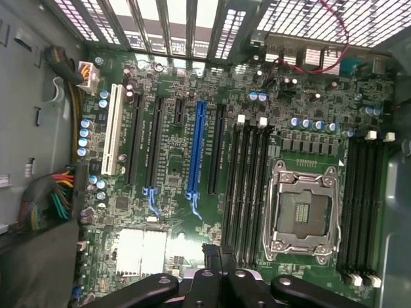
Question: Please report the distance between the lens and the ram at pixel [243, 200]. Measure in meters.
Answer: 0.261

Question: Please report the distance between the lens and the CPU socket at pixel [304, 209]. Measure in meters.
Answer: 0.264

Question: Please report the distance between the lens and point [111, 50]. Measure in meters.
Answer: 0.257

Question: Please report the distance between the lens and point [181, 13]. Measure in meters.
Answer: 0.185

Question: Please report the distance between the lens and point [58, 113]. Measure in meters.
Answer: 0.224

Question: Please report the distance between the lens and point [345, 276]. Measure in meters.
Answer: 0.256

